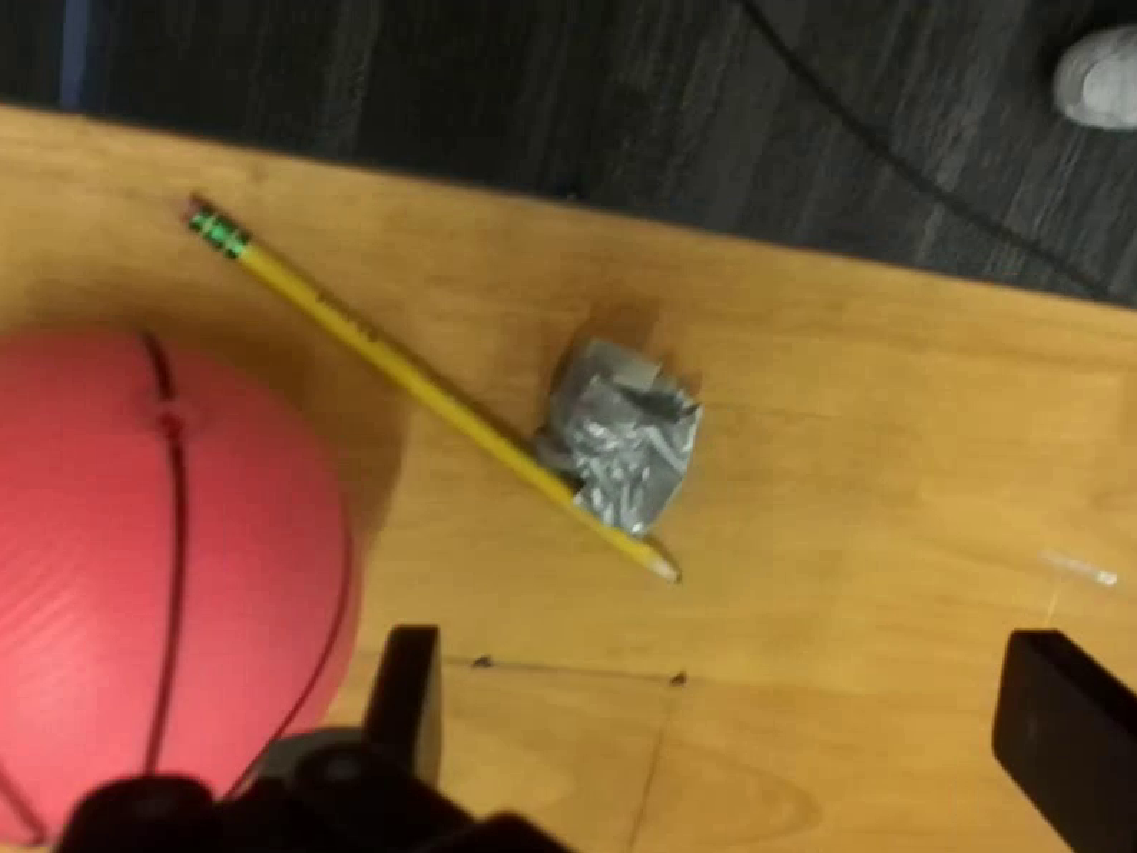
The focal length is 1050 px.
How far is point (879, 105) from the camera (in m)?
1.21
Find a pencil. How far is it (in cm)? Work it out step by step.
Location: (371, 345)
Opposite edges: (188, 206), (679, 577)
Span in the image = sqrt((679 - 188)^2 + (577 - 206)^2) = 615 px
True span ≈ 18.0 cm
Distance from the camera = focal length * true span / span in the image = 1050 * 18.0 / 615 = 30.7 cm
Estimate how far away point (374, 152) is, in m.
1.12
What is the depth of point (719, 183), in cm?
120.6
